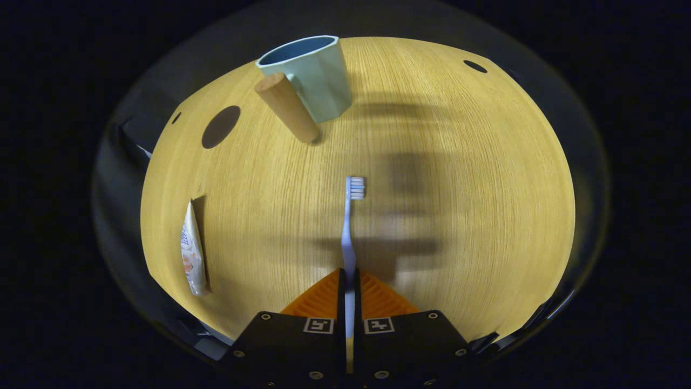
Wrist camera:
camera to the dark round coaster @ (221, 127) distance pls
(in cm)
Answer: 18.7
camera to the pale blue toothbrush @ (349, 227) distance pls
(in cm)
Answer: 13.6
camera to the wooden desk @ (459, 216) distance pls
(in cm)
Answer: 12.5
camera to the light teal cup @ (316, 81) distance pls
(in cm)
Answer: 10.2
